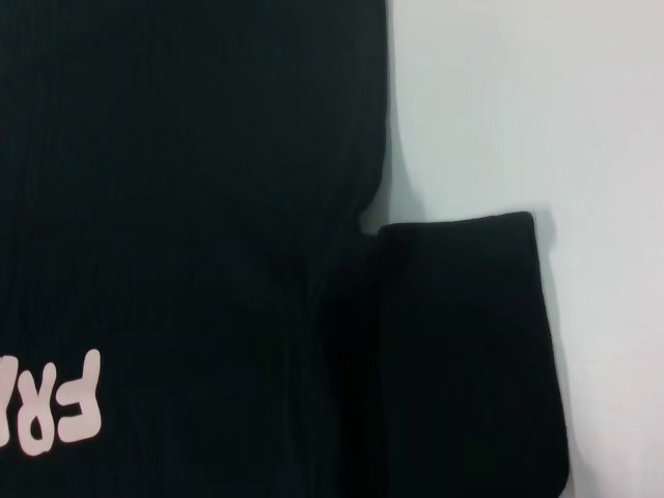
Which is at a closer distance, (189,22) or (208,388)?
(208,388)

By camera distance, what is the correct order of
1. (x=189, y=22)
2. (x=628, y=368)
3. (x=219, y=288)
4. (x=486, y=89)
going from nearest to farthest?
(x=628, y=368), (x=486, y=89), (x=219, y=288), (x=189, y=22)

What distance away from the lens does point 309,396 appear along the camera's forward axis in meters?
0.260

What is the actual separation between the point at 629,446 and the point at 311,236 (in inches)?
5.82

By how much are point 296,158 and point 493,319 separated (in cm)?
12.3

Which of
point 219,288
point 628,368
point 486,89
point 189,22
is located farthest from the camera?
point 189,22

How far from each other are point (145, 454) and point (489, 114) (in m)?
0.221

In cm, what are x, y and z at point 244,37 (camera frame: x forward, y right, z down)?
(33.6, -5.0, -11.3)

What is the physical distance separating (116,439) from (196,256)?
99mm

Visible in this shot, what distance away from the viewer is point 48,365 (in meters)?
0.359

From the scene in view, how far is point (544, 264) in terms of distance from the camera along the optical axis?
0.734ft

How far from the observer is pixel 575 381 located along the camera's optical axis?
0.685 feet

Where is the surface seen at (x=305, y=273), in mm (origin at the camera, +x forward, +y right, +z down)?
(276, -14, 10)

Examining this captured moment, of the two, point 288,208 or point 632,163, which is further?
point 288,208

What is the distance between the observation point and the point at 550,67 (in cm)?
24.1

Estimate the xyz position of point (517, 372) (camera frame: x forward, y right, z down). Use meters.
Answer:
(0.219, 0.062, 0.042)

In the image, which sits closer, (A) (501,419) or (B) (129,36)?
(A) (501,419)

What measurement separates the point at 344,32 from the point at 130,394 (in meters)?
0.207

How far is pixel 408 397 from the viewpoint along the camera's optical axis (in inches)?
9.46

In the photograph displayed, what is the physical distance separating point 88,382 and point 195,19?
21.1 centimetres

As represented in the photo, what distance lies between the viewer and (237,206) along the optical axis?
31.0 centimetres

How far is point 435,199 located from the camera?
9.97 inches

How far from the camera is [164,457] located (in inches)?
11.65
